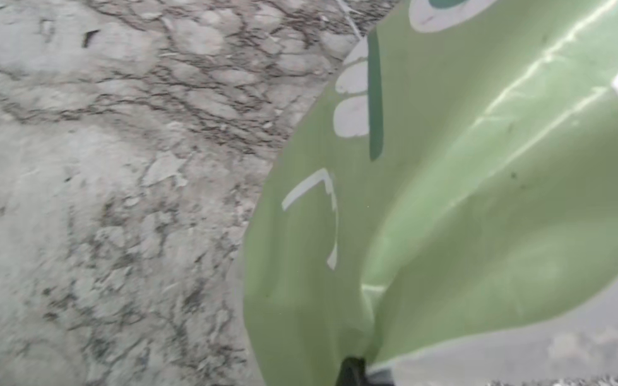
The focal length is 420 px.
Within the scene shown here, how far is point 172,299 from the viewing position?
0.203 meters

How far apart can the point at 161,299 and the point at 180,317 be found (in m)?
0.011

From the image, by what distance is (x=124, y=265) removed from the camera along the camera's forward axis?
0.206m

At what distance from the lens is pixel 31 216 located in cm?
20.9

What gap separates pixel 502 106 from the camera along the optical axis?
0.229ft

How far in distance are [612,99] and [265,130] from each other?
18.7 cm

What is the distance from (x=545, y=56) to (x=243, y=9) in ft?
0.760

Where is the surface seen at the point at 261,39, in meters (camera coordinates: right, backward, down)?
(-0.028, -0.257, -0.089)

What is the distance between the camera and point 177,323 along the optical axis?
200 millimetres

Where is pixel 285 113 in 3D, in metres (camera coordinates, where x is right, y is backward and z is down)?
(-0.012, -0.241, -0.043)

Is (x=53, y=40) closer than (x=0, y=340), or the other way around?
(x=0, y=340)

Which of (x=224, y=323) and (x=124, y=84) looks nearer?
(x=224, y=323)

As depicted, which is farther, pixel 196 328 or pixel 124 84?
pixel 124 84

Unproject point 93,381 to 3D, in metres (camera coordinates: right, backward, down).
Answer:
(-0.084, -0.190, 0.069)

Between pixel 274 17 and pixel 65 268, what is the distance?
0.169 meters

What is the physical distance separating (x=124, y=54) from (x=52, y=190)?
0.078m

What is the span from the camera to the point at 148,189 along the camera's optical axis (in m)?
0.218

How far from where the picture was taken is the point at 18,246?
0.204 meters

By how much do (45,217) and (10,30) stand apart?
0.105m

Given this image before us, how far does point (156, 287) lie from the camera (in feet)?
0.669

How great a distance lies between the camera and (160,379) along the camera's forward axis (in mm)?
192
